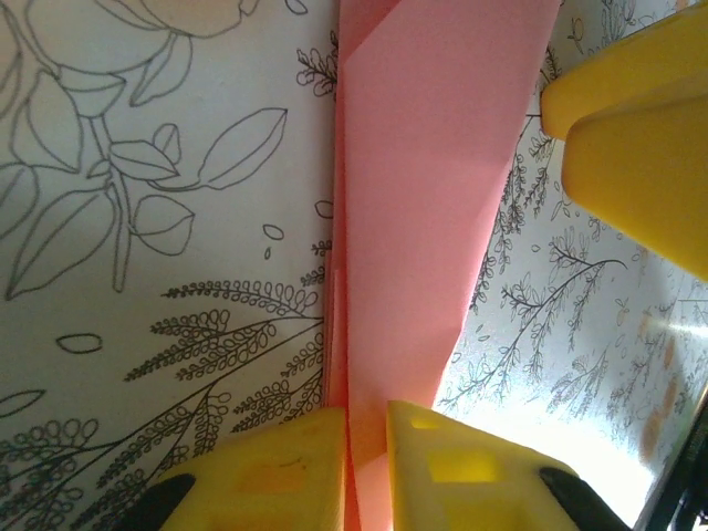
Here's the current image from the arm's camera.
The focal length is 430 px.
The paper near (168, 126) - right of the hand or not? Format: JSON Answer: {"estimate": false}
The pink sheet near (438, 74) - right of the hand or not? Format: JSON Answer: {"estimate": true}
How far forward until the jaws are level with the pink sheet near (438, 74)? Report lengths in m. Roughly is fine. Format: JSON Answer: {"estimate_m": 0.04}
